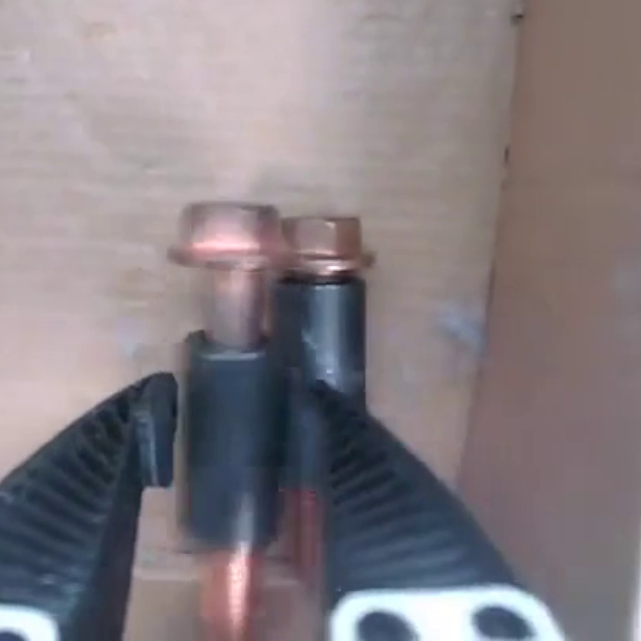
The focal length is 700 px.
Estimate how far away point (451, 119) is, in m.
0.143
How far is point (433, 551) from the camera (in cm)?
8.6
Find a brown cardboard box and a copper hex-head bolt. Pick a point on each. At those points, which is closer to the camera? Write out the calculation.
Brown cardboard box: pixel (11, 80), depth: about 15.3 cm
Copper hex-head bolt: pixel (325, 248), depth: about 12.7 cm
Depths: 12.7 < 15.3
Answer: copper hex-head bolt
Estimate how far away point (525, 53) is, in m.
0.132
